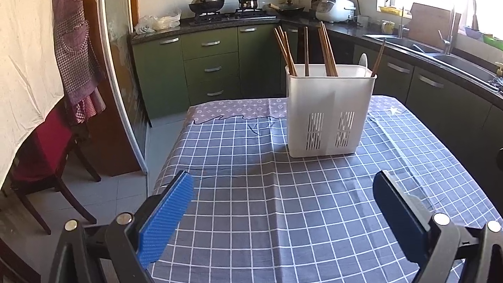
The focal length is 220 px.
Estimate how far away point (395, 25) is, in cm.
132.5
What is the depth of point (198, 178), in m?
0.342
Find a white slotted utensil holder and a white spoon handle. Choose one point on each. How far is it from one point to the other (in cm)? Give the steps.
White slotted utensil holder: pixel (331, 111), depth ≈ 34.5 cm
White spoon handle: pixel (363, 59), depth ≈ 35.5 cm
Offset in the image plane ≈ 10.9 cm
Depth offset = 35.5 - 34.5 = 1.0 cm
Total distance = √(offset in the image plane² + depth offset²) = √(10.9² + 1.0²) = 10.9 cm
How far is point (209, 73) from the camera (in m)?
1.729
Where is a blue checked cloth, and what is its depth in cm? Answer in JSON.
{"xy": [284, 218], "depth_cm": 28.2}
